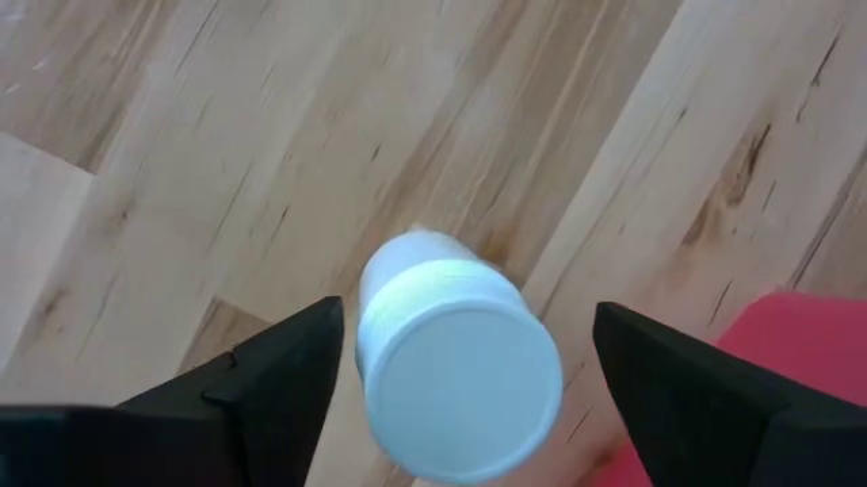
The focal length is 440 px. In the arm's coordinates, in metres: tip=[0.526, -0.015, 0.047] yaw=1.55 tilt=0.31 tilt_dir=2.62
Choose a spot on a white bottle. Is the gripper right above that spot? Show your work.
White bottle: pixel (458, 368)
Going straight down, the gripper lands at: (477, 324)
Offset right in the picture ≈ -0.011 m
Offset up in the picture ≈ 0.001 m
Picture right, in the arm's axes = (cos(yaw), sin(yaw)) = (cos(1.55), sin(1.55)) = (0.021, 1.000)
Picture up, in the arm's axes = (-sin(yaw), cos(yaw)) = (-1.000, 0.021)
Move = offset right × picture right + offset up × picture up = -0.011 × (0.021, 1.000) + 0.001 × (-1.000, 0.021) = (-0.001, -0.011) m
Goal = tip + move = (0.526, -0.015) + (-0.001, -0.011) = (0.525, -0.026) m
Distance to move = √((-0.001)² + (-0.011)²) = 0.011 m
Lined up (within 0.02 m)? 0.011 < 0.02, so yes
